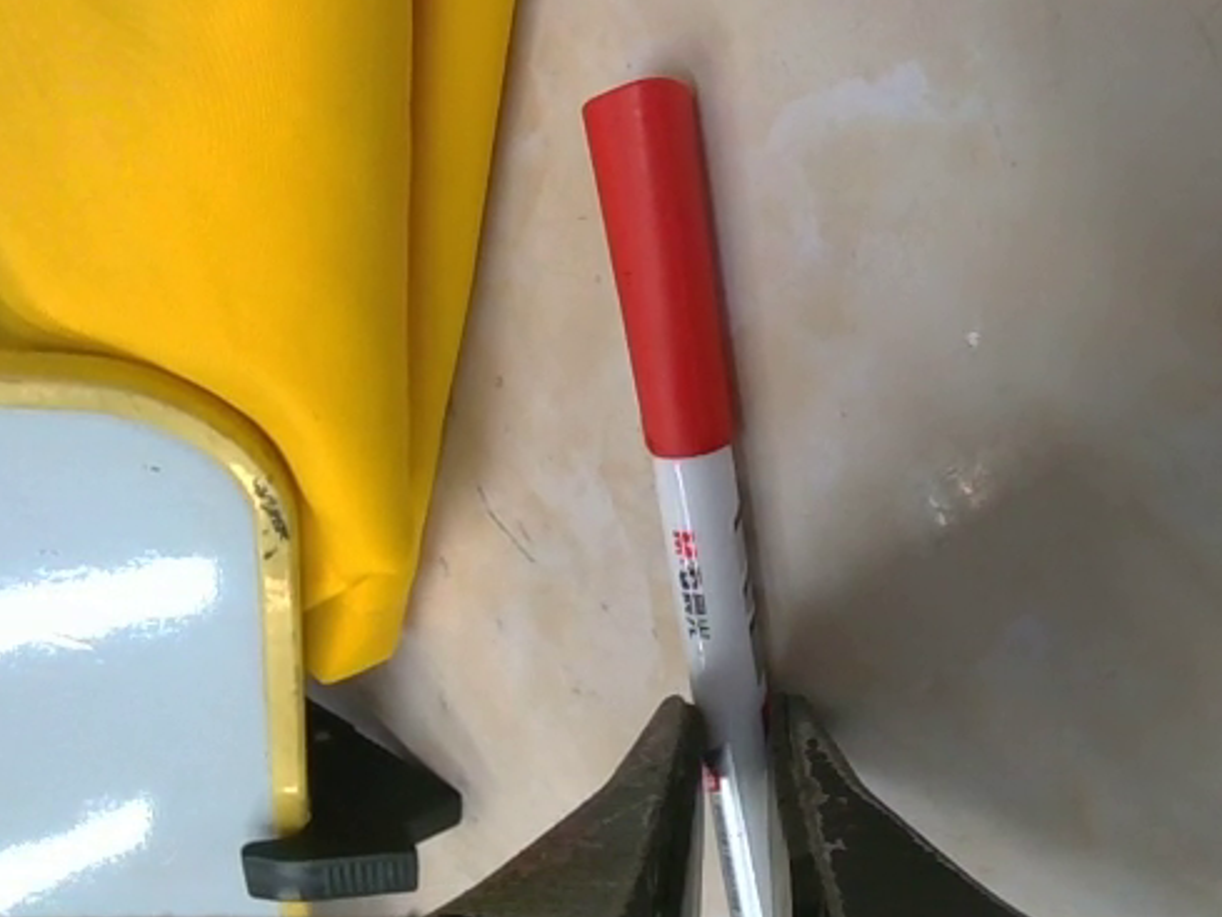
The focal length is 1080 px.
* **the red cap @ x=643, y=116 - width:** 1.2 cm.
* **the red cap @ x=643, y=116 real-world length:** 4.1 cm.
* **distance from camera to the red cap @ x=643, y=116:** 11.6 cm.
